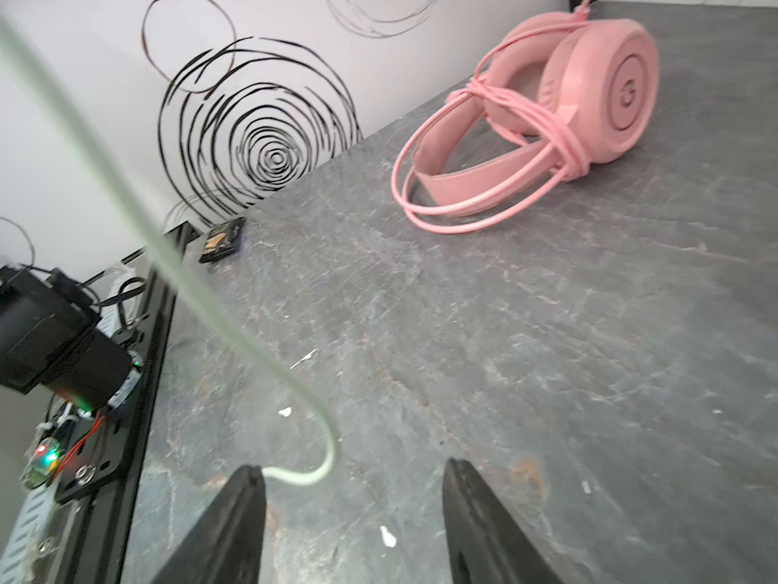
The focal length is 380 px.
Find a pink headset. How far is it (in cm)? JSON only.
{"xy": [567, 84], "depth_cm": 28.6}
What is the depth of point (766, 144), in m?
0.275
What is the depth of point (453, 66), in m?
0.627
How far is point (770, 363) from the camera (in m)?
0.189
